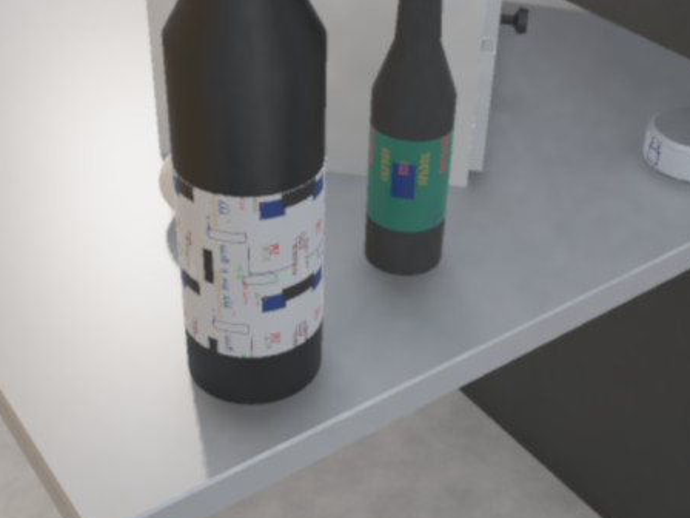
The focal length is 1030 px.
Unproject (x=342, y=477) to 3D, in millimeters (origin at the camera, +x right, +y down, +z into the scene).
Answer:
(-3, 367, 1758)

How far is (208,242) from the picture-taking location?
1.930ft

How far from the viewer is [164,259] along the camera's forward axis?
0.777 meters

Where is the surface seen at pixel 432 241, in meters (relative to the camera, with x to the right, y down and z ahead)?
(0.064, -0.013, 0.757)

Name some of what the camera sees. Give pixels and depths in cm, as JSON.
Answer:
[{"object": "bottle", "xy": [411, 130], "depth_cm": 69.4}]

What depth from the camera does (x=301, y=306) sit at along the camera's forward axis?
2.053ft

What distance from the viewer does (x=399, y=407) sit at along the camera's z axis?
0.682 meters

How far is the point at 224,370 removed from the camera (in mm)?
643

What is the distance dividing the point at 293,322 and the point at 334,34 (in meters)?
0.282

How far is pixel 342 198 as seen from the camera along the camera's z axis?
85.1cm

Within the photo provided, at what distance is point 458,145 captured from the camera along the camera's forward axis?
848 millimetres

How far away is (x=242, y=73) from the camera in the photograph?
1.707 ft
